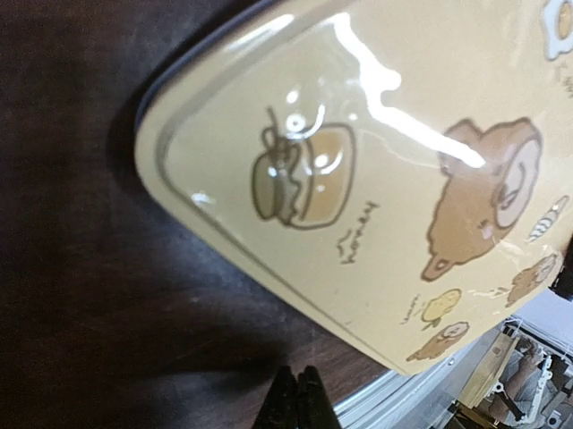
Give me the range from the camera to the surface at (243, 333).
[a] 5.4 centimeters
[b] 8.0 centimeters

[b]

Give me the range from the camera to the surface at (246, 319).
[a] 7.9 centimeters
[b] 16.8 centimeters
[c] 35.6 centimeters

[a]

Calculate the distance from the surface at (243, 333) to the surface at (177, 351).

2.0 centimeters

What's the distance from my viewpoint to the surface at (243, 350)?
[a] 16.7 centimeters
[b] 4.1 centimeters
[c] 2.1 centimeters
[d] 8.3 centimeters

[d]

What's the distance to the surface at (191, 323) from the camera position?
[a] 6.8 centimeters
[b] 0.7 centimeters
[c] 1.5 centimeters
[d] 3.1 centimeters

[a]

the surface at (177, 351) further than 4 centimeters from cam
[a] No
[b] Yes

[b]

